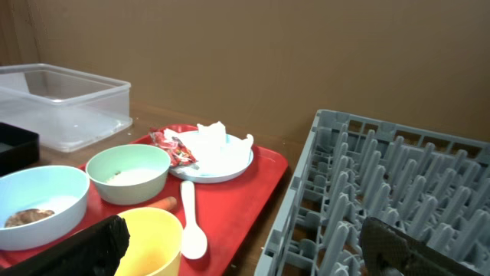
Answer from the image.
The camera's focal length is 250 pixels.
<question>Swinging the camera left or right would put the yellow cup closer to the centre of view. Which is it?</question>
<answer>left</answer>
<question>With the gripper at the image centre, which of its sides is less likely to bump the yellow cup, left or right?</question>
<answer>right</answer>
